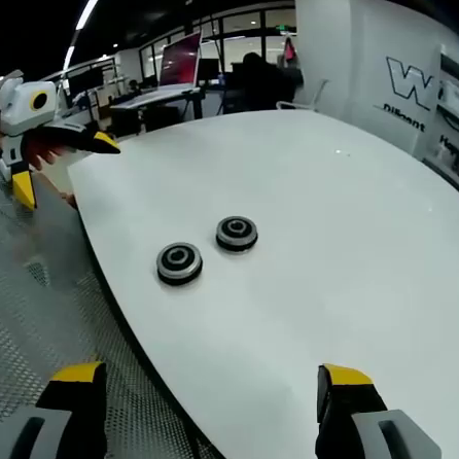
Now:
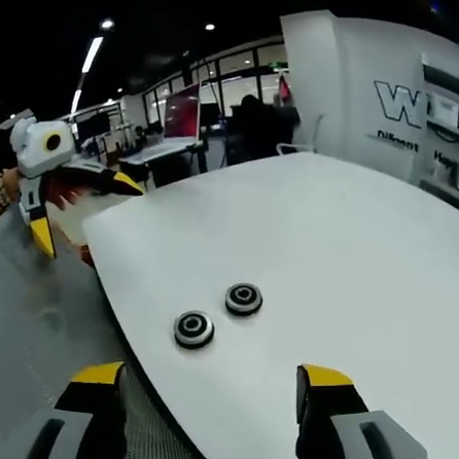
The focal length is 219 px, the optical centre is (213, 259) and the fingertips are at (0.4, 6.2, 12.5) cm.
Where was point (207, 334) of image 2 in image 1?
[195, 268]
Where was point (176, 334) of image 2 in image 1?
[159, 269]
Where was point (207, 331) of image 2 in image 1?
[194, 265]
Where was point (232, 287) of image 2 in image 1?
[224, 220]
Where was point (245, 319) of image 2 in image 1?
[237, 254]
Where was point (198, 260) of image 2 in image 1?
[187, 195]
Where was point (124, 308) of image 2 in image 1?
[104, 245]
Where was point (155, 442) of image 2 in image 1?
[137, 398]
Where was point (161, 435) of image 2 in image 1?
[142, 390]
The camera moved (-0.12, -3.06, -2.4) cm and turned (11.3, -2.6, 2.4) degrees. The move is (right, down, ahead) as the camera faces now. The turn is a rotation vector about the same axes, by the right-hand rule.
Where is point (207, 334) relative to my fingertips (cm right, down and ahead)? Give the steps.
In image 1: (195, 268)
Lens distortion: too large to triangulate
Depth by eye ≈ 21.5 cm
Right of the camera ≈ -0.5 cm
Down from the camera ≈ 7.7 cm
Offset = (right, down, depth) − fingertips = (-0.5, 7.7, 21.5) − (0.4, 6.2, 12.5) = (-0.9, 1.5, 9.0) cm
Between the fingers? no
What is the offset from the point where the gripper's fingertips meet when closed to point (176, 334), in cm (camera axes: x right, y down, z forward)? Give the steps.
In image 1: (159, 269)
Lens distortion: too large to triangulate
Depth by eye ≈ 22.2 cm
Right of the camera ≈ -3.9 cm
Down from the camera ≈ 8.1 cm
Offset = (right, down, depth) − fingertips = (-3.9, 8.1, 22.2) − (0.4, 6.2, 12.5) = (-4.3, 1.9, 9.7) cm
Between the fingers? no
